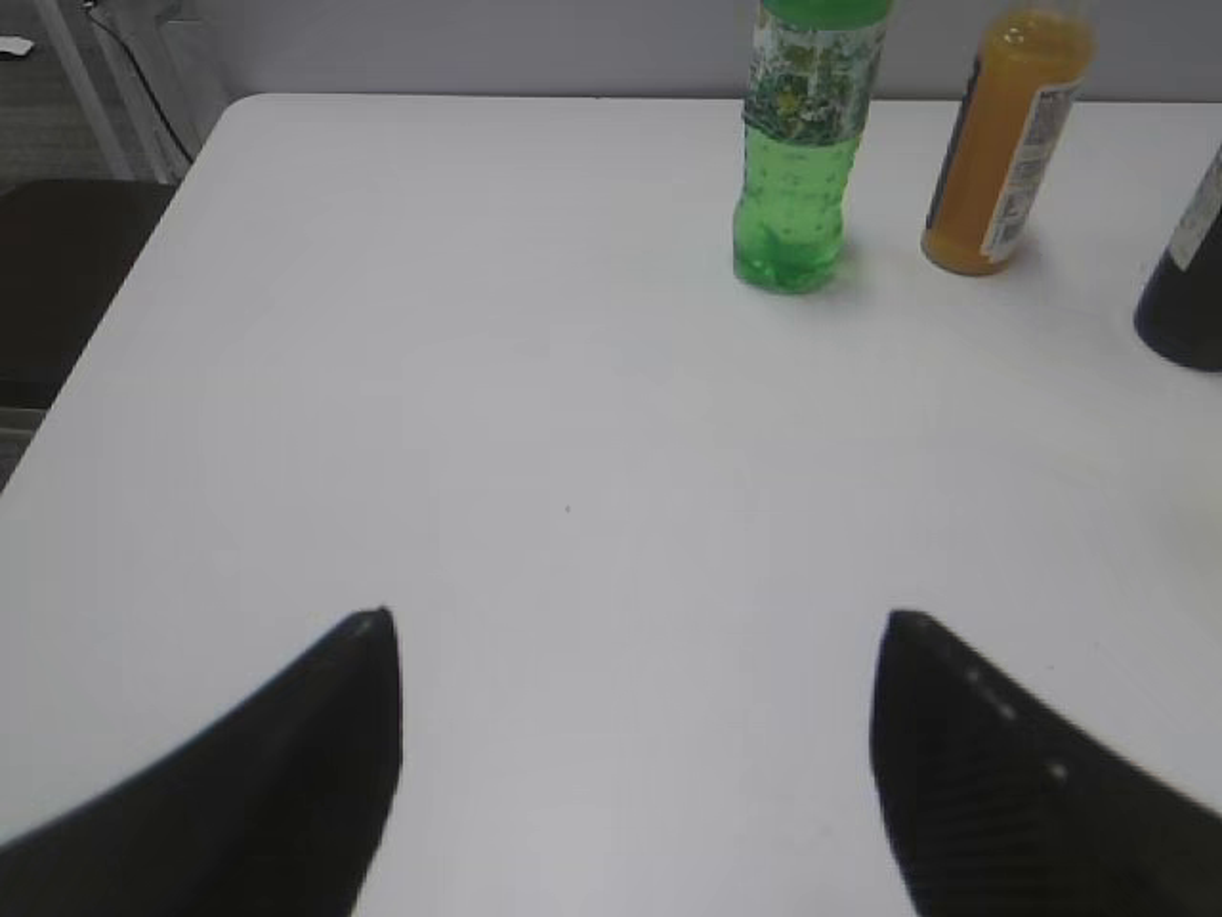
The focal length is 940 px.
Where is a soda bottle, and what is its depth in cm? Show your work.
Position in the image: (800, 161)
Opposite edges: (744, 128), (856, 151)
Size in pixels = sqrt((856 - 744)**2 + (151 - 128)**2) = 114 px
Actual size ~ 5.2 cm
Depth = focal length * actual size / size in pixels = 940 * 5.2 / 114 = 42.9 cm
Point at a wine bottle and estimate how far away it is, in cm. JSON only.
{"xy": [1184, 287], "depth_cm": 43.7}
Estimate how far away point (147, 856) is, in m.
0.07
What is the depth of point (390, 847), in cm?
29.8
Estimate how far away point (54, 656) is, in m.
0.34
